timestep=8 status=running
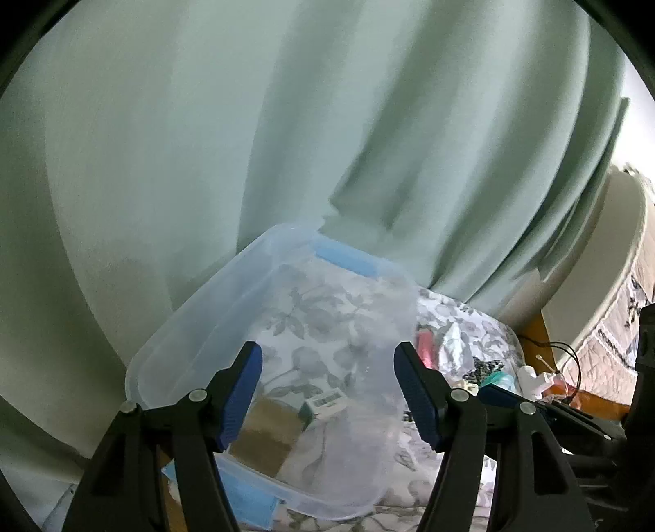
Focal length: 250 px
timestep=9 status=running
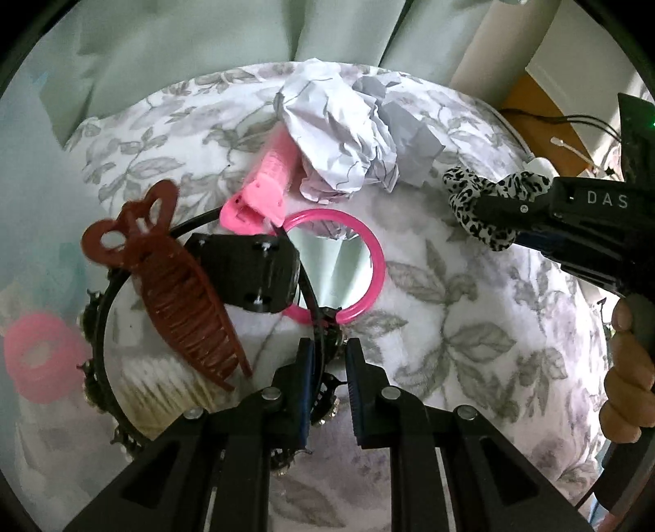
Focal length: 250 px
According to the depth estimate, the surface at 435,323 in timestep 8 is 50.9 cm from the camera.
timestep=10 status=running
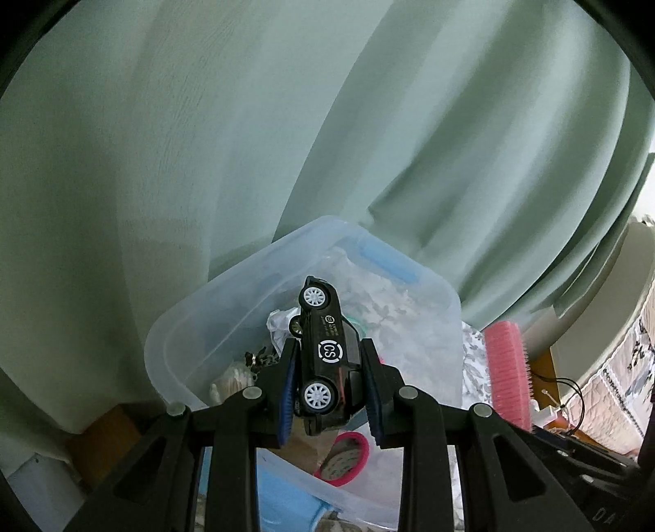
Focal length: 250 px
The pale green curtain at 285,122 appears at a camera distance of 22.1 cm.
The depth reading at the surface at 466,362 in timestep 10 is 46.1 cm.
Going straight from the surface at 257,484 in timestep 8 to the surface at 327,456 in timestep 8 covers 18.1 cm.
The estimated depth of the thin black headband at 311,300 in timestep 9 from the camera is 12.7 cm.
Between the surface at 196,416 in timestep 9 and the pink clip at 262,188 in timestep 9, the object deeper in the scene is the pink clip at 262,188 in timestep 9.
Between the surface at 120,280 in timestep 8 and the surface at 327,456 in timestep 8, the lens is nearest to the surface at 120,280 in timestep 8.
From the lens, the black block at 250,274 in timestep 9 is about 10.6 cm away.
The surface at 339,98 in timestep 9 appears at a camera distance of 10.0 cm.
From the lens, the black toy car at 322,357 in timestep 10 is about 9.7 cm away.
